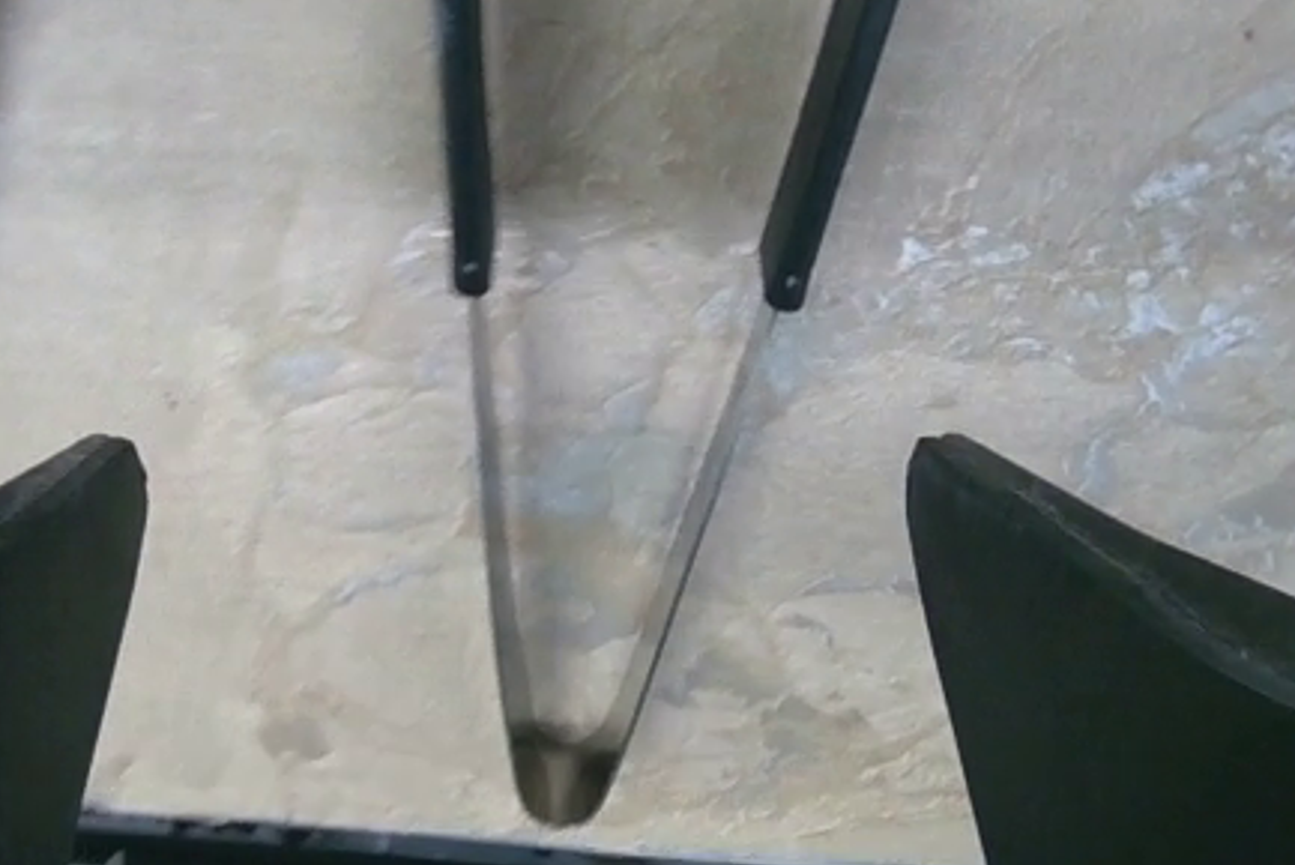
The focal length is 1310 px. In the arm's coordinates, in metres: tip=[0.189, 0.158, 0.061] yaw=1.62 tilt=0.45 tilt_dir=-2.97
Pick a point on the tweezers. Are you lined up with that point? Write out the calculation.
Tweezers: pixel (563, 758)
Where the gripper would land: (550, 268)
Offset right in the image: about 0.002 m
Offset up in the image: about -0.102 m
Image right, in the arm's axes = (cos(yaw), sin(yaw)) = (cos(1.62), sin(1.62)) = (-0.049, 0.999)
Image up, in the arm's axes = (-sin(yaw), cos(yaw)) = (-0.999, -0.049)
Move = offset right * image right + offset up * image up = 0.002 * (-0.049, 0.999) + (-0.102) * (-0.999, -0.049) = (0.102, 0.007) m
Goal = tip + move = (0.189, 0.158) + (0.102, 0.007) = (0.291, 0.165) m
Length of the move = sqrt(0.102^2 + 0.007^2) = 0.102 m
Lined up (within 0.02 m)? 0.102 >= 0.02, so no
